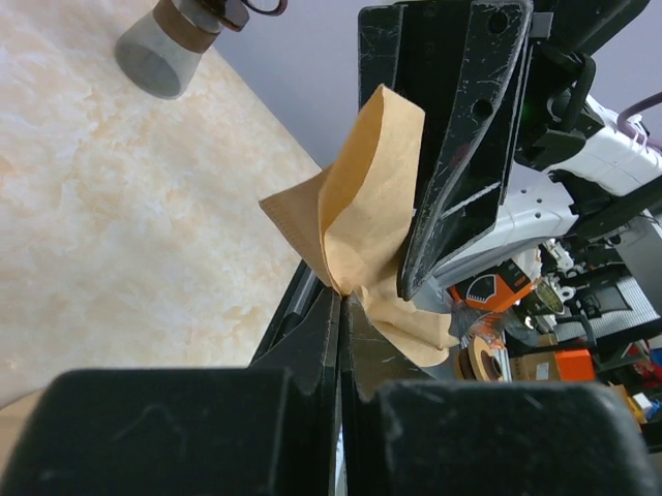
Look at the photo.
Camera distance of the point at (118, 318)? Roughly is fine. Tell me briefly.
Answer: Around 336 mm.
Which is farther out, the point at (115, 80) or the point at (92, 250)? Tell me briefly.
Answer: The point at (115, 80) lies farther out.
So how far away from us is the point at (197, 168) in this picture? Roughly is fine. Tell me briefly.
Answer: It's roughly 491 mm from the lens.
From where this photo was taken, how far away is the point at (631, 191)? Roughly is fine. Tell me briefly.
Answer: I'd say 434 mm.
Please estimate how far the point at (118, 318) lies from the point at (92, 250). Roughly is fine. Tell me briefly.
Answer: I get 65 mm.
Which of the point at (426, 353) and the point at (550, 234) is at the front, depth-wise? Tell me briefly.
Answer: The point at (426, 353) is the nearer one.
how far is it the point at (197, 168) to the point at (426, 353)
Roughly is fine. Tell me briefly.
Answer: Straight line: 406 mm.
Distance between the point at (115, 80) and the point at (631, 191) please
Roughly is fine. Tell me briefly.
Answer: Straight line: 589 mm.
